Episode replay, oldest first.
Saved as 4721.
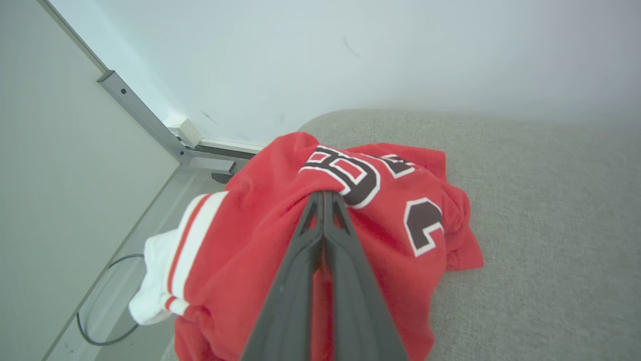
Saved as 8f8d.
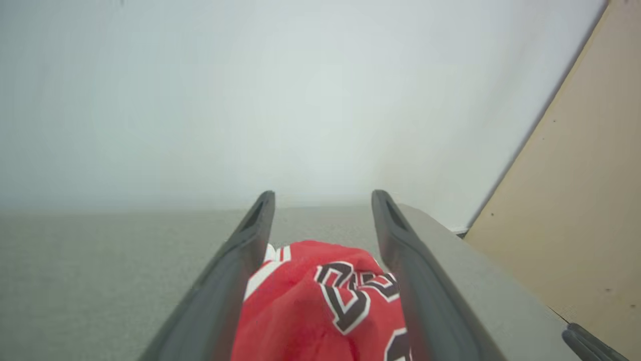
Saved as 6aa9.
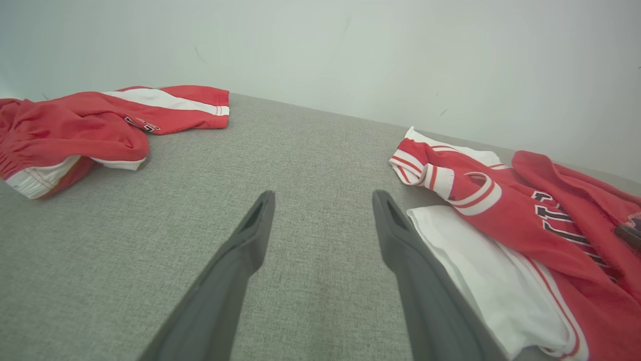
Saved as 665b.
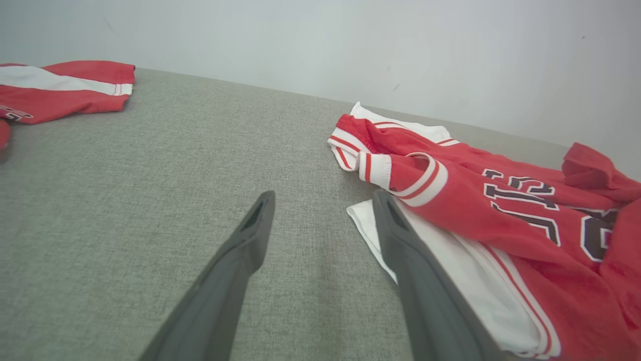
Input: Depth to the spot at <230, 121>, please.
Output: about 10 inches
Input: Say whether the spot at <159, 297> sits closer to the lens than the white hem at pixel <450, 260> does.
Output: yes
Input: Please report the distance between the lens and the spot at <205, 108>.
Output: about 11 inches
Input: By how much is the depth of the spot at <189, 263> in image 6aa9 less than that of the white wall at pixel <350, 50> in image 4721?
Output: 9 inches
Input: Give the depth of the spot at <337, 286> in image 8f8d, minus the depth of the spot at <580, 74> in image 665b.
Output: -15 inches
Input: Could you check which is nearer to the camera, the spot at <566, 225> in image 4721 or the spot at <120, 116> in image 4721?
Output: the spot at <566, 225> in image 4721
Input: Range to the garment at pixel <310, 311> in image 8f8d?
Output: about 5 inches
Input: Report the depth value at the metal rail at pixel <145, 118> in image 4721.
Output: about 25 inches
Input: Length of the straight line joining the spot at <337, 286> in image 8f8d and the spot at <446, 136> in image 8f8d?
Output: about 31 inches
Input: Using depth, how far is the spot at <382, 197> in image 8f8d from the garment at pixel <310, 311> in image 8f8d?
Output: about 3 inches
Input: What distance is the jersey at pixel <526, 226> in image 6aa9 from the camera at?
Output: about 7 inches
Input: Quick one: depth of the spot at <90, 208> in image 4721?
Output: about 22 inches
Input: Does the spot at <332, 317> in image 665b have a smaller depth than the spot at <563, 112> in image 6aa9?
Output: yes
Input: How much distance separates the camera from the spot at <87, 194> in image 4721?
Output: about 22 inches
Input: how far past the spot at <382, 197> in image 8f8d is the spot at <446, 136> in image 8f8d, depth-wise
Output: about 27 inches
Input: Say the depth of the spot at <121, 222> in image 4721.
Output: about 25 inches
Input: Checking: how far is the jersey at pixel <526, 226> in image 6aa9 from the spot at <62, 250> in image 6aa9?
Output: about 14 inches
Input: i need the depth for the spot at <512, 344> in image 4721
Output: about 6 inches
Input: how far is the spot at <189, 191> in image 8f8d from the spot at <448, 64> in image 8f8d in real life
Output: about 28 inches
